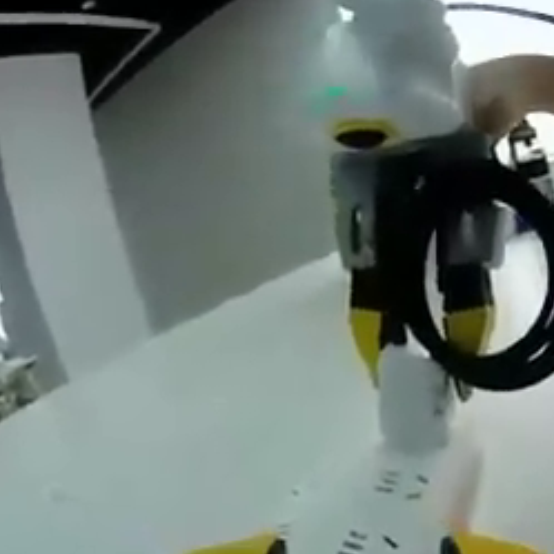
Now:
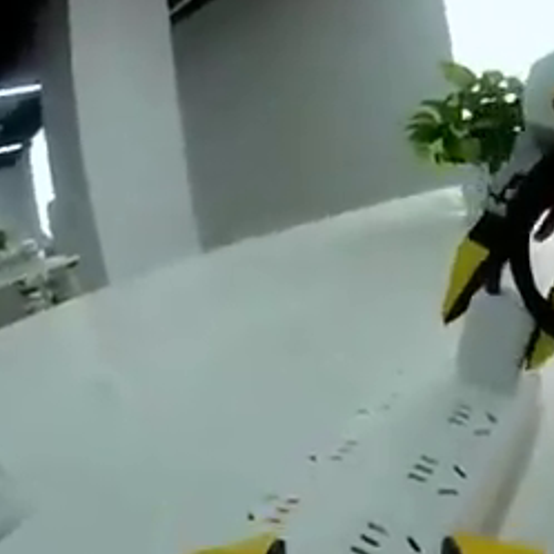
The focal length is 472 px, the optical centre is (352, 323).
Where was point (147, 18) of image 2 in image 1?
[68, 107]
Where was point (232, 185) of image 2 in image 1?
[174, 264]
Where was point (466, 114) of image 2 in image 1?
hidden
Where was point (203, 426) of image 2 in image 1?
[156, 521]
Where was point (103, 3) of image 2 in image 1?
[24, 96]
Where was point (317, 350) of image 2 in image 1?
[259, 427]
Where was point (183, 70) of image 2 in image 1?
[110, 154]
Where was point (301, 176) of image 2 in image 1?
[240, 245]
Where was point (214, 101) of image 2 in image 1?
[144, 182]
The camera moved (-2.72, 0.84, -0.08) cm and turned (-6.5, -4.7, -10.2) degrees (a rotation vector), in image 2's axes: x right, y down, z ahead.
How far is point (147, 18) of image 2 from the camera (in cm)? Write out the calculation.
Match in image 1: (68, 107)
Lens distortion: too large to triangulate
Depth ≈ 233.7 cm
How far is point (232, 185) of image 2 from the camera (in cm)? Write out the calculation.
Match in image 1: (174, 264)
Lens distortion: too large to triangulate
Depth ≈ 320.1 cm
